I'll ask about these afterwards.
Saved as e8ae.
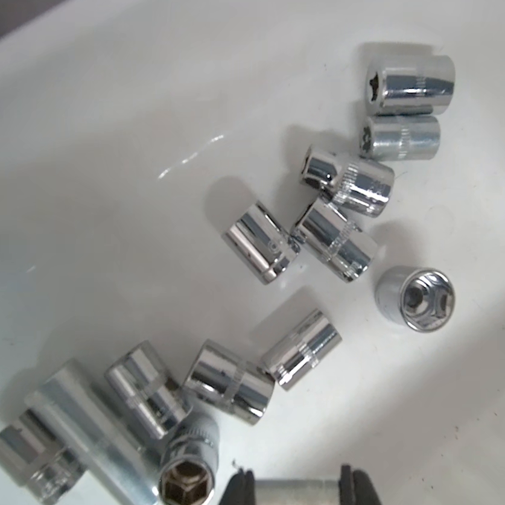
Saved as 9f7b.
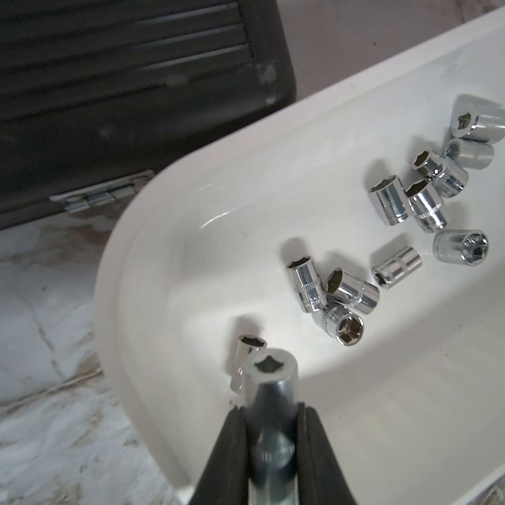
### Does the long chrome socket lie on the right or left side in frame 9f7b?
right

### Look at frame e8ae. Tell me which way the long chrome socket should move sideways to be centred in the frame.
right

